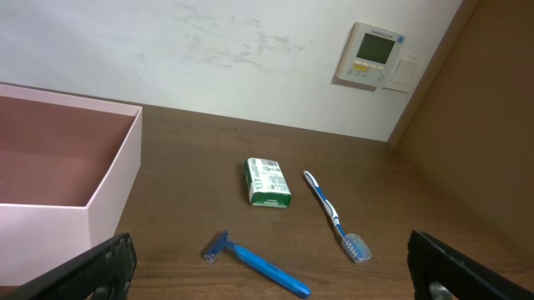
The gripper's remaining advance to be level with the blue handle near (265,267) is 0.134 m.
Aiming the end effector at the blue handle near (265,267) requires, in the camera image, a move down.
